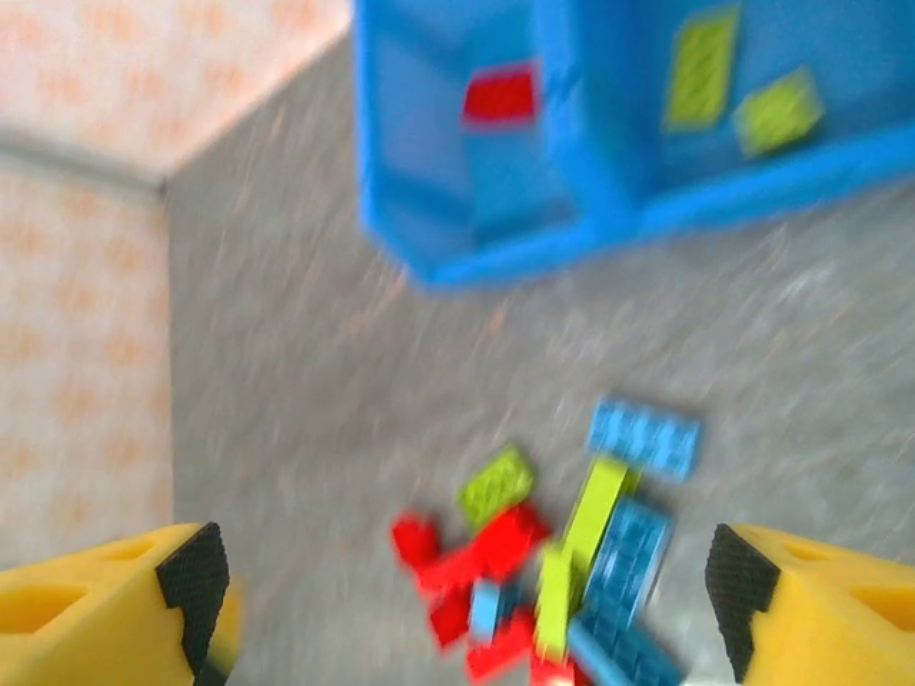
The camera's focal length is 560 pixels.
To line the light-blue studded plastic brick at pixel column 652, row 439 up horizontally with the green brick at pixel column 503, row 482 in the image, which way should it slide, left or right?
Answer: Left
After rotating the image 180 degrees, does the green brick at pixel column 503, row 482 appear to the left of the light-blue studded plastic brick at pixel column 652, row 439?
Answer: No
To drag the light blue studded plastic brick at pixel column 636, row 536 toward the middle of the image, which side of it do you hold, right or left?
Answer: Left
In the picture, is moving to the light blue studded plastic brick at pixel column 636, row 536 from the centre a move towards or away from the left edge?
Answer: Away from
